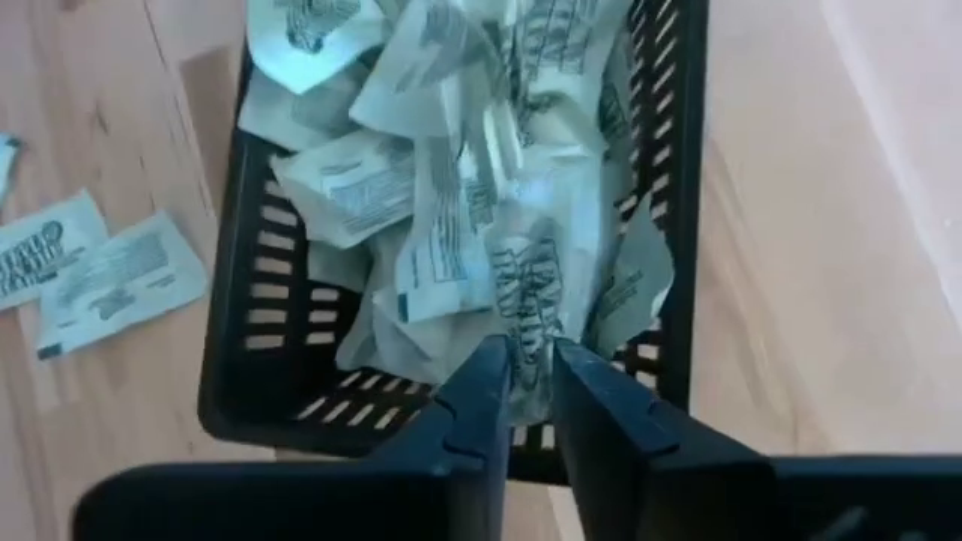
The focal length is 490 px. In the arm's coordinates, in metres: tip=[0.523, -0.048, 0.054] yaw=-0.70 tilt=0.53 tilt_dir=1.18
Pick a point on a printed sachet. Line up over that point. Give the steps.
Printed sachet: at (529, 349)
Spot straight below the gripper: (534, 355)
Offset right in the picture ≈ -0.001 m
Offset up in the picture ≈ 0.001 m
Picture right, in the arm's axes = (cos(yaw), sin(yaw)) = (cos(-0.70), sin(-0.70)) = (0.765, -0.644)
Picture up, in the arm's axes = (-sin(yaw), cos(yaw)) = (0.644, 0.765)
Move = offset right · picture right + offset up · picture up = -0.001 · (0.765, -0.644) + 0.001 · (0.644, 0.765) = (0.000, 0.001) m
New position = tip + move = (0.523, -0.048) + (0.000, 0.001) = (0.523, -0.047) m
Distance to move = √(0.000² + 0.001²) = 0.001 m
Lined up already (within 0.02 m)? 0.001 < 0.02, so yes
